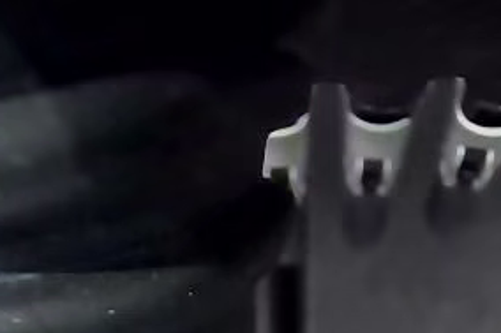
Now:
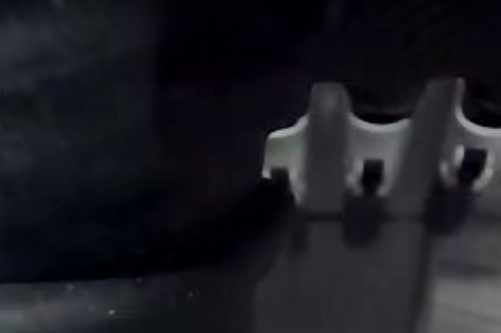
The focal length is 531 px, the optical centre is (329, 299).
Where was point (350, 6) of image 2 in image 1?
on the gripper
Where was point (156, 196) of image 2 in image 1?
on the gripper
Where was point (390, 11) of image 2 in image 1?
on the gripper
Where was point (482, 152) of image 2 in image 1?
on the gripper
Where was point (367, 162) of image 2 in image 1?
on the gripper
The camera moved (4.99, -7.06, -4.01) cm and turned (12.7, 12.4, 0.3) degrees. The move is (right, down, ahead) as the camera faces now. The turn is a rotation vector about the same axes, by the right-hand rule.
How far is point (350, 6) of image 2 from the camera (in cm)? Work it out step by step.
Same point in image 1: it moves with the camera, so can't triangulate
Depth ≈ 7.2 cm
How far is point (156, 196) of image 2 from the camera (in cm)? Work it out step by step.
Same point in image 1: it moves with the camera, so can't triangulate
Depth ≈ 5.4 cm
